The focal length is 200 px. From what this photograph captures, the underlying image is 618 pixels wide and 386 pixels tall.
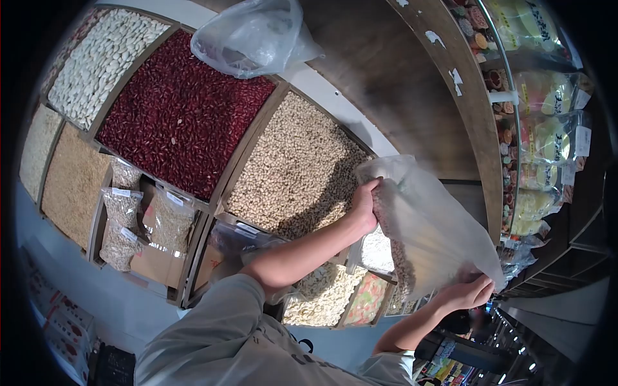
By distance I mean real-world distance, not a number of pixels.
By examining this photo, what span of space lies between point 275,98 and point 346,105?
26.0 centimetres

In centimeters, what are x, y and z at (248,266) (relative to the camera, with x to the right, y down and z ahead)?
(-13.0, 11.4, 34.1)

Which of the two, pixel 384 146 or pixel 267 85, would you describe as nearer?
pixel 267 85

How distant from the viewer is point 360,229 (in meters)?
0.388

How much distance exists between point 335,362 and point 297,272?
2093 mm

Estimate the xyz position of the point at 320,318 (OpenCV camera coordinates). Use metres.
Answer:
(0.010, 0.454, 0.702)

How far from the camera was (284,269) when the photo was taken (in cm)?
35.0

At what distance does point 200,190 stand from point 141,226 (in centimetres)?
32.2

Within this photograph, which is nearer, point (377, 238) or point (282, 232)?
point (282, 232)

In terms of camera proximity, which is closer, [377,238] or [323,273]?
[377,238]

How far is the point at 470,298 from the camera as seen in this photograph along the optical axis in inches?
8.51

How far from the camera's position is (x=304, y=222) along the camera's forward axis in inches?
17.96

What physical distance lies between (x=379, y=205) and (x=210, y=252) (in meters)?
0.503

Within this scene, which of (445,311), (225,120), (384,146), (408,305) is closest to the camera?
(445,311)

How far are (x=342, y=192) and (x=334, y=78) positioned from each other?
13.36 inches

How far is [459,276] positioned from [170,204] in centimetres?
67.0

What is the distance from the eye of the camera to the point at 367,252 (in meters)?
0.610

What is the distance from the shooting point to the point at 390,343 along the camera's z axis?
36.0 cm

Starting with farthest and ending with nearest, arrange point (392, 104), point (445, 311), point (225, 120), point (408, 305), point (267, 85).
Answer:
point (408, 305) > point (392, 104) > point (267, 85) > point (225, 120) > point (445, 311)

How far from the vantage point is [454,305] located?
0.240 m

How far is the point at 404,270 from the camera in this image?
35.2 centimetres

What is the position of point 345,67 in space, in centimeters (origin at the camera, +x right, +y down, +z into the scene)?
(7.4, -37.2, 43.1)

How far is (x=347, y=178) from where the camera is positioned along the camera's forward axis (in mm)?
521
